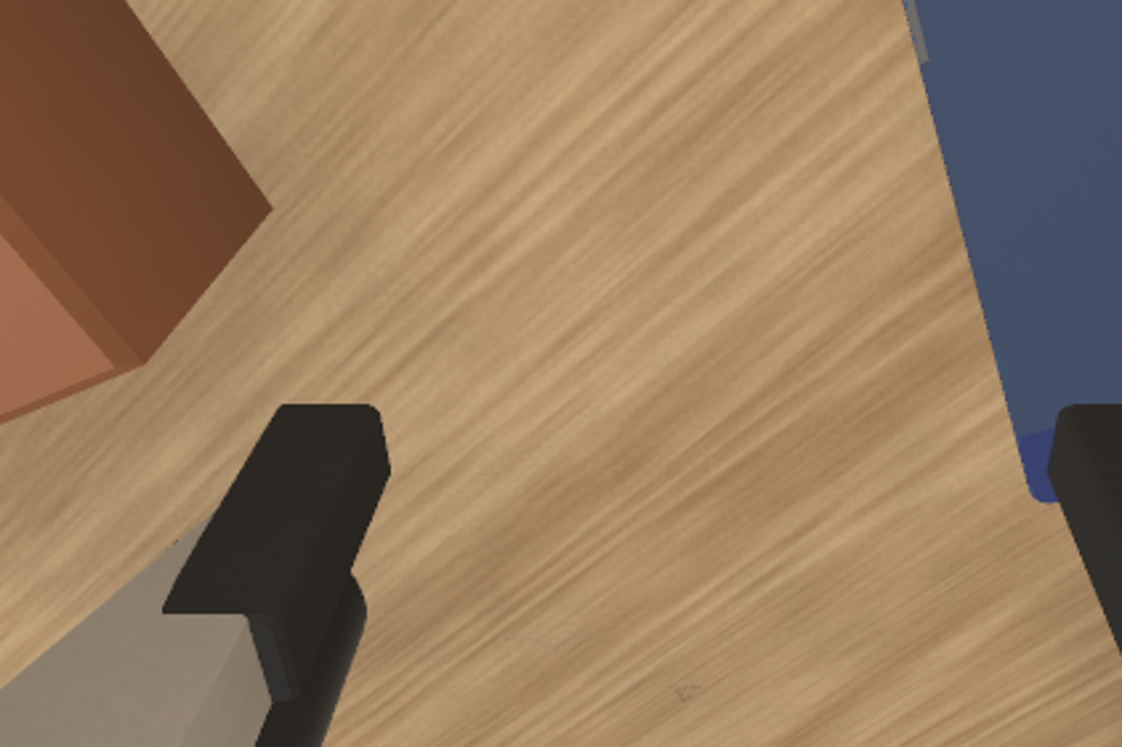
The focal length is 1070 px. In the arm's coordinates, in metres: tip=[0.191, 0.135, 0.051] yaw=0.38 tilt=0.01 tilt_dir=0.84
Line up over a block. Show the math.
Block: pixel (30, 192)
Going straight down, the gripper lands at: (716, 228)
Offset right in the picture ≈ -0.058 m
Offset up in the picture ≈ 0.020 m
Picture right, in the arm's axes = (cos(yaw), sin(yaw)) = (cos(0.38), sin(0.38)) = (0.929, 0.371)
Picture up, in the arm's axes = (-sin(yaw), cos(yaw)) = (-0.371, 0.929)
Move = offset right × picture right + offset up × picture up = -0.058 × (0.929, 0.371) + 0.020 × (-0.371, 0.929) = (-0.061, -0.003) m
Target = tip + move = (0.191, 0.135) + (-0.061, -0.003) = (0.130, 0.132) m
Length of the move = √((-0.061)² + (-0.003)²) = 0.061 m
Lined up before moving (within 0.02 m)? 0.061 ≥ 0.02, so no
